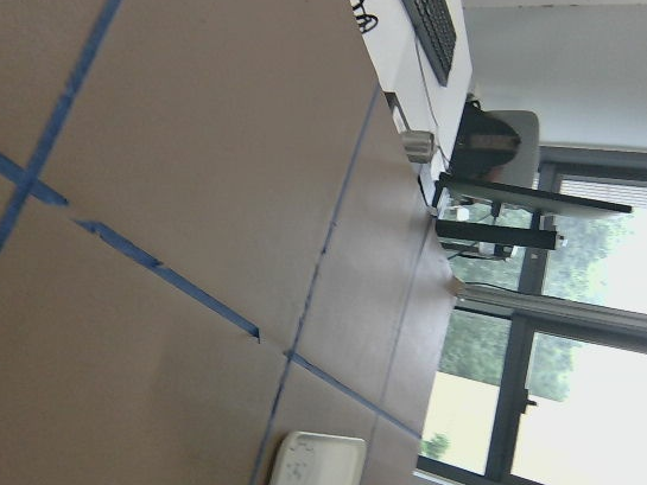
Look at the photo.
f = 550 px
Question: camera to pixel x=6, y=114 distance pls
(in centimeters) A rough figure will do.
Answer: about 30cm

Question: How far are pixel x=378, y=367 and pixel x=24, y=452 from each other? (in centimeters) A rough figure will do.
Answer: about 69cm

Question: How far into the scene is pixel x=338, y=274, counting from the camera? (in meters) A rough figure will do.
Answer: about 0.75m

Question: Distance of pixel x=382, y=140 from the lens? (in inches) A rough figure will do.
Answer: about 33in

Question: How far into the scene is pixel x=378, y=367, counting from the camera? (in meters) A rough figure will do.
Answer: about 0.96m

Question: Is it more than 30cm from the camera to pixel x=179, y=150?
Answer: yes

